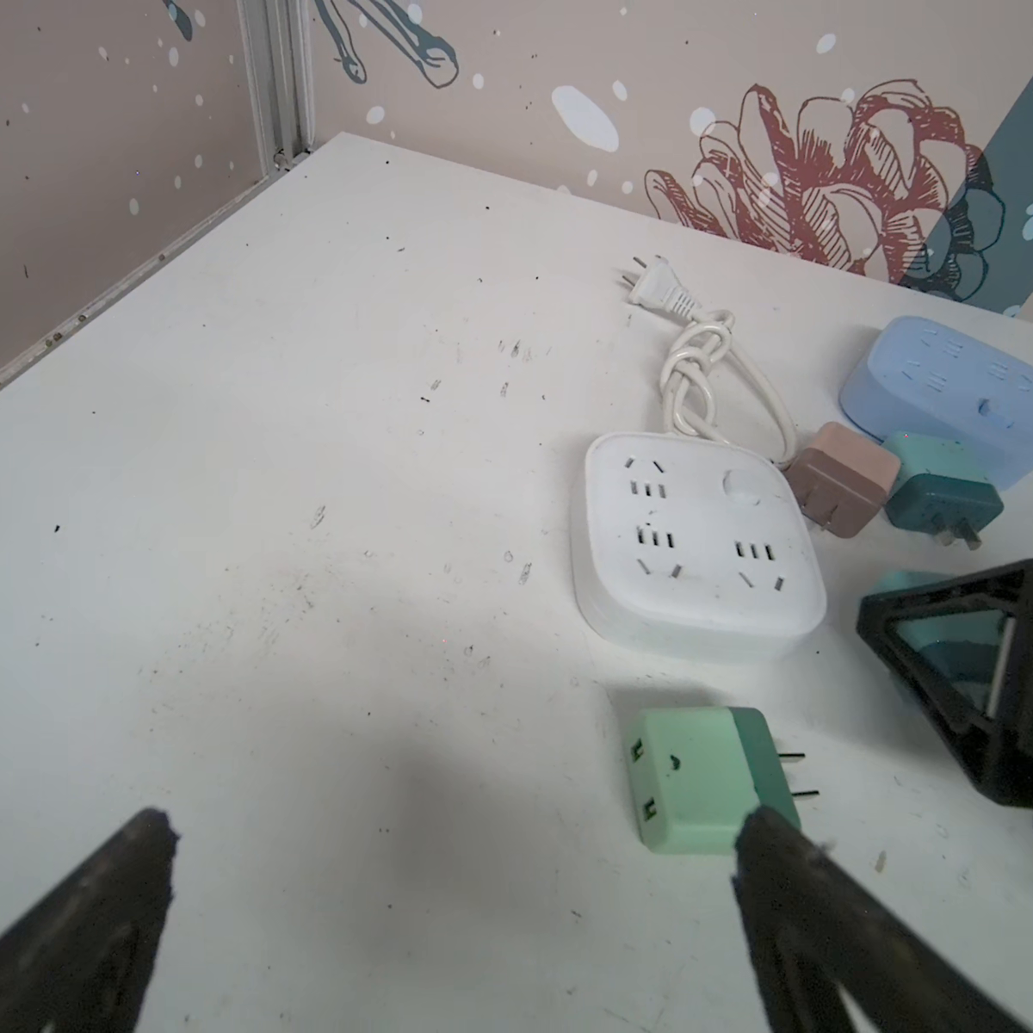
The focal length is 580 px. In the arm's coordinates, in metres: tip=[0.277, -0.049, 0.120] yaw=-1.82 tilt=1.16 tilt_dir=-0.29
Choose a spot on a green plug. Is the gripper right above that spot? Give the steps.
Green plug: pixel (690, 779)
Spot straight below the gripper: (404, 927)
Offset right in the picture ≈ 0.090 m
Offset up in the picture ≈ 0.035 m
Picture right, in the arm's axes = (cos(yaw), sin(yaw)) = (cos(-1.82), sin(-1.82)) = (-0.247, -0.969)
Picture up, in the arm's axes = (-sin(yaw), cos(yaw)) = (0.969, -0.247)
Move = offset right * picture right + offset up * picture up = 0.090 * (-0.247, -0.969) + 0.035 * (0.969, -0.247) = (0.012, -0.096) m
New position = tip + move = (0.277, -0.049) + (0.012, -0.096) = (0.289, -0.145) m
Distance to move = sqrt(0.012^2 + (-0.096)^2) = 0.097 m
Lined up (within 0.02 m)? 0.097 >= 0.02, so no
